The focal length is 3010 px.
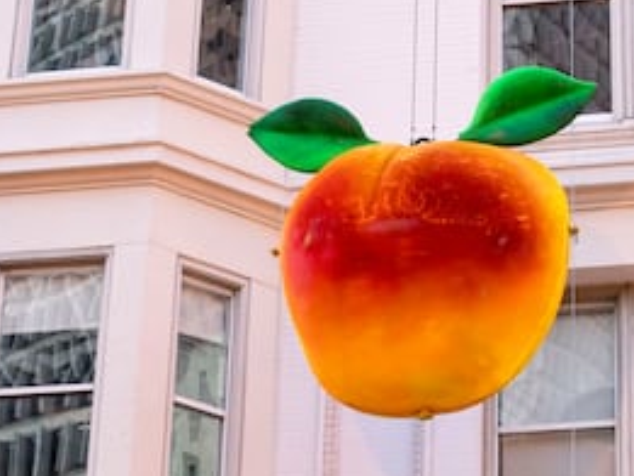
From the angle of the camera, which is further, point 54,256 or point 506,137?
point 54,256

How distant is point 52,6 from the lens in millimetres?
17935

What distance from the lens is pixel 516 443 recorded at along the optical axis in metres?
16.7

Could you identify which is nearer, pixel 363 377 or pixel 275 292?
pixel 363 377

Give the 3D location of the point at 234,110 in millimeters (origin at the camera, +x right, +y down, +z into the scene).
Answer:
(-477, -737, 17408)

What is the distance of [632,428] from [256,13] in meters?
3.44

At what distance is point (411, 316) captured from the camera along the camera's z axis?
11768mm

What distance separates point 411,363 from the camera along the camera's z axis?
1178 cm

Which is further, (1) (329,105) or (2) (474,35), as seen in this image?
(2) (474,35)

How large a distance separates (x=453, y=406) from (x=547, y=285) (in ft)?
2.06

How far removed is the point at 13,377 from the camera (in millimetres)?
16859

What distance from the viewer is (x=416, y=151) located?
12.2 m

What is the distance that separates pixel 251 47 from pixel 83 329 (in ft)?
6.92

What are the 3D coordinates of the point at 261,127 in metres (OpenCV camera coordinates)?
(-0.25, -0.49, 13.35)

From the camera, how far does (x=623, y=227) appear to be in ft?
55.6

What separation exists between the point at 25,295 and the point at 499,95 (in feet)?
15.9

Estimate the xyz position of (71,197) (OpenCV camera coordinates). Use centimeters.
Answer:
(-140, -23, 1716)

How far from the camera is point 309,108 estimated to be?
13310 millimetres

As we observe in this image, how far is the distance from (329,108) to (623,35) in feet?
15.6

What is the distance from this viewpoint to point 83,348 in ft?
55.1

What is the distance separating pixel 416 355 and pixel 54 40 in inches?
257
